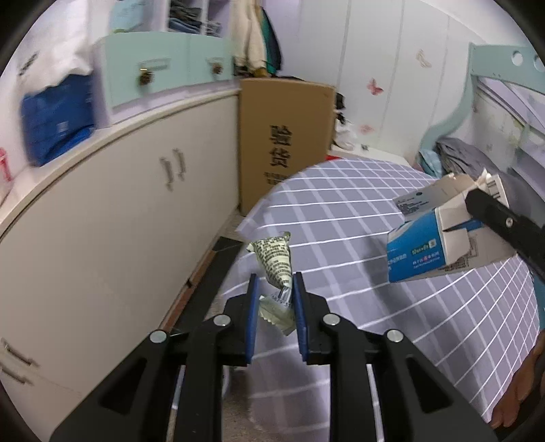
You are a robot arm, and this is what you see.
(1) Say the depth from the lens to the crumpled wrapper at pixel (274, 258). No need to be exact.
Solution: 0.13 meters
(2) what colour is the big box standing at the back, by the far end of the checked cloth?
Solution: Brown
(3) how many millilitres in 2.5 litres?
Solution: 2500 ml
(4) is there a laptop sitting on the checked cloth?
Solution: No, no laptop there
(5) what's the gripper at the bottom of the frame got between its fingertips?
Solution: It has a small crumpled, whitish and brown wrapper-like item between its black fingertips.
